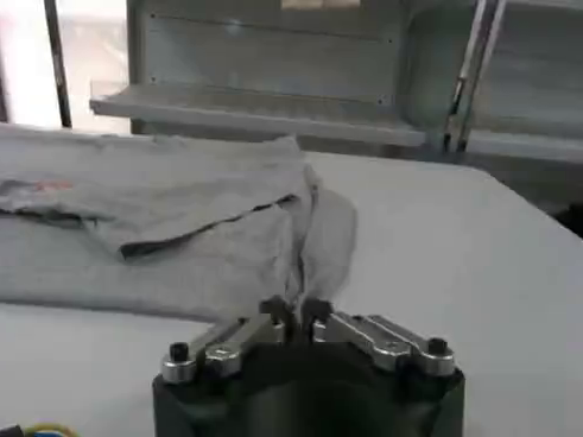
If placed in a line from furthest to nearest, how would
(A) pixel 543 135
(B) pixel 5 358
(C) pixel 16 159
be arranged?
(A) pixel 543 135
(C) pixel 16 159
(B) pixel 5 358

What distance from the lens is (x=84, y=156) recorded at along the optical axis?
1.468 feet

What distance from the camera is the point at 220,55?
1339 millimetres

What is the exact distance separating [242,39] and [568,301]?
1.29 m

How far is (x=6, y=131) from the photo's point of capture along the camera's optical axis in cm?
50.3

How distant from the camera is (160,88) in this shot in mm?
1254

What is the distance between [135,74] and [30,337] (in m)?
1.37

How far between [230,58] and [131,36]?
340 mm

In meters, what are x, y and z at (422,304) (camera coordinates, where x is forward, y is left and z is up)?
(0.249, -0.083, -0.055)

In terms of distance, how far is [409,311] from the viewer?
24.1 cm

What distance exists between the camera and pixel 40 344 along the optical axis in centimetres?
18.8

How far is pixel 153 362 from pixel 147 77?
138.3 centimetres

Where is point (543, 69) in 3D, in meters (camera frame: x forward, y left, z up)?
(1.331, -0.846, 0.500)

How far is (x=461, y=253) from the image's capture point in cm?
31.8

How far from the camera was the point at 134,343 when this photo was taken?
19.5cm

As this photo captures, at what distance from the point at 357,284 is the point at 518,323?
0.326 feet

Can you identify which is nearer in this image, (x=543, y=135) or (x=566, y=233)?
(x=566, y=233)

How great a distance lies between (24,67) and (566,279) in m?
1.96

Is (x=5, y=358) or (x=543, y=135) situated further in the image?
(x=543, y=135)

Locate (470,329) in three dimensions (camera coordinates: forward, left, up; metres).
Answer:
(0.229, -0.105, -0.065)

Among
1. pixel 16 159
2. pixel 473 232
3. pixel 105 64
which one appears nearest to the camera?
pixel 473 232

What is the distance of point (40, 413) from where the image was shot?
0.15 meters

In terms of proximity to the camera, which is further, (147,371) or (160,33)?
(160,33)
